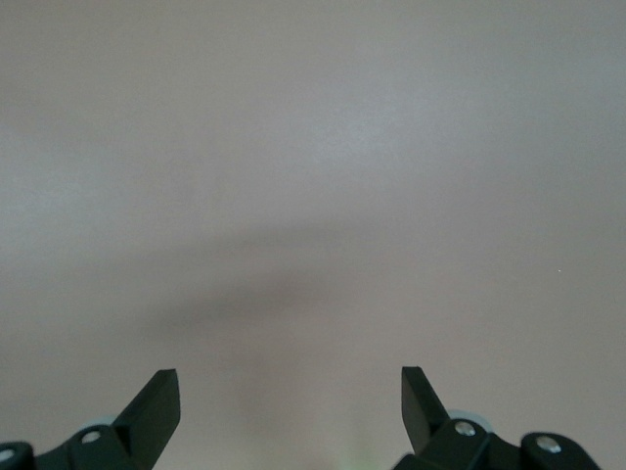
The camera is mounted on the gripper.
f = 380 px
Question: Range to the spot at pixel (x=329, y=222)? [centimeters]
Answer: 62.9 centimeters

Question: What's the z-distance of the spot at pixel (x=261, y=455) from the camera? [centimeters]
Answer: 66.0 centimeters

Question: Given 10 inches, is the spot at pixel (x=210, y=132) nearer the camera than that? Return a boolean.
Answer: false

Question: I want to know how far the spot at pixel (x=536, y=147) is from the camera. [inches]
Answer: 24.3 inches

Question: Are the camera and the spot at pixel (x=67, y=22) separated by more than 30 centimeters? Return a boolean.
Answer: true

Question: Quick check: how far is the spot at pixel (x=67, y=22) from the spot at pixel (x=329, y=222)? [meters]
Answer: 0.538 meters

